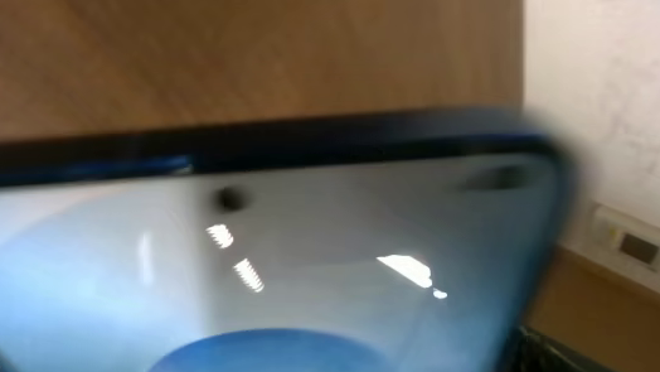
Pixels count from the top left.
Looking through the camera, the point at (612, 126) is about 60.4 centimeters away.
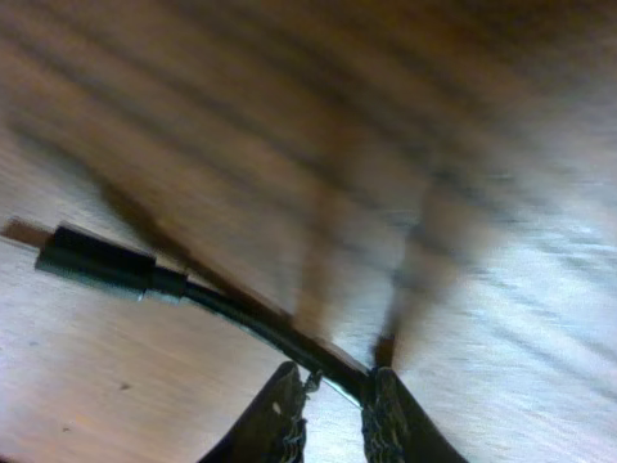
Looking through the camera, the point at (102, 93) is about 6.6 centimeters away.
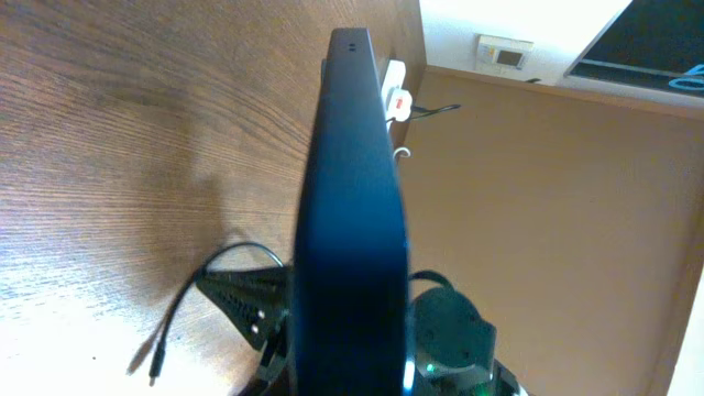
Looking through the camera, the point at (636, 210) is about 90.5 centimeters away.
